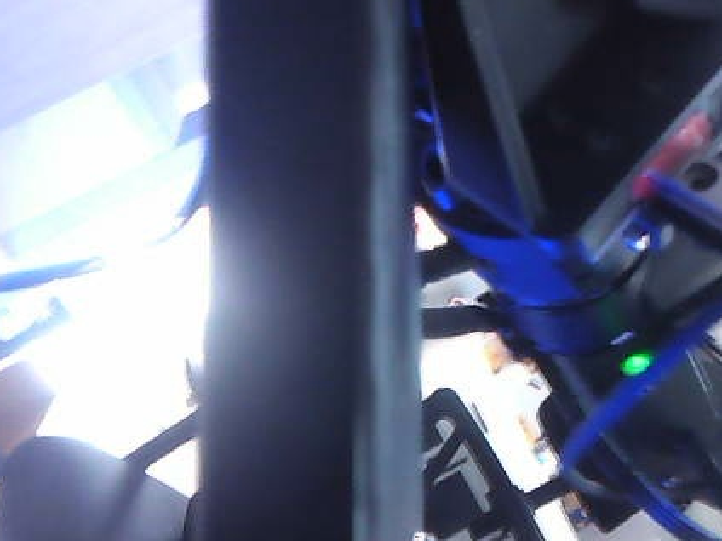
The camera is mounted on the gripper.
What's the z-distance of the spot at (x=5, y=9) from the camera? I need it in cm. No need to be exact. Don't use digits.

Thirty-eight centimetres.

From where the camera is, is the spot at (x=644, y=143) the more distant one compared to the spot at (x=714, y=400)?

No.

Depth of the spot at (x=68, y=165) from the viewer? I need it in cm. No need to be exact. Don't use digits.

Fifty-two centimetres.

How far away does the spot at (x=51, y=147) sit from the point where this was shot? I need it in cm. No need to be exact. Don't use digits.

Fifty-two centimetres.

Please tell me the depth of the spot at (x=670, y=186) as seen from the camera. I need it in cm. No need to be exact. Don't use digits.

Fifteen centimetres.

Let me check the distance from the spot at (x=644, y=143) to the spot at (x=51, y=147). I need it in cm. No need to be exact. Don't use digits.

Forty-six centimetres.

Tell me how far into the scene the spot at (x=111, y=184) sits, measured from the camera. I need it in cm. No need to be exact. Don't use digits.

Fifty-three centimetres.

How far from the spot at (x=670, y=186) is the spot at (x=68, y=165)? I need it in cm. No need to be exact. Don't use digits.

Forty-five centimetres.

